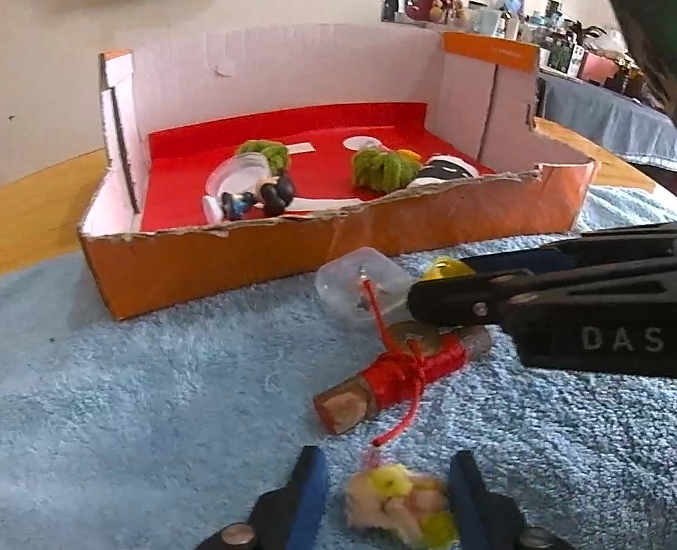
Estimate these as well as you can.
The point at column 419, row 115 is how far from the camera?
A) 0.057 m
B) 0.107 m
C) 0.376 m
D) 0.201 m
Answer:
C
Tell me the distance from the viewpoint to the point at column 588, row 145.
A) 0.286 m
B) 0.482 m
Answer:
B
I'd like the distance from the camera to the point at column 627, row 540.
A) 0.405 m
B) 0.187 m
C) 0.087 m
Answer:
C
